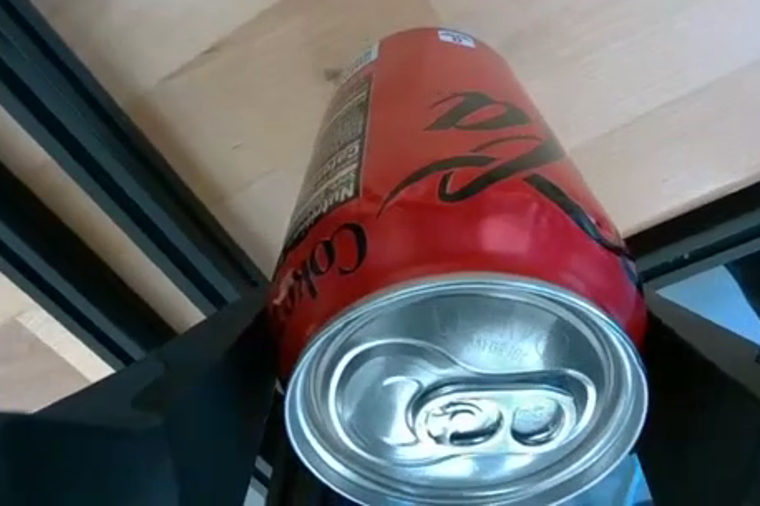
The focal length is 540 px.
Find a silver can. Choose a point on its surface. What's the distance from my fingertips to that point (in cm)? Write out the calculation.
Where the fingertips would meet: at (424, 307), depth: about 11.0 cm
Silver can: at (467, 392), depth: about 7.5 cm
Ahead = object depth - fingertip depth = 7.5 - 11.0 = -3.5 cm
Right of the fingertips: about 0.3 cm
Down from the fingertips: about 0.6 cm
Total distance = sqrt(ahead^2 + right^2 + down^2) = sqrt((-3.5)^2 + 0.3^2 + 0.6^2) = 3.6 cm
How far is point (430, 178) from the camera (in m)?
0.079
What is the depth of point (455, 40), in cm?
13.4
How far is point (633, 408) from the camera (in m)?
0.075
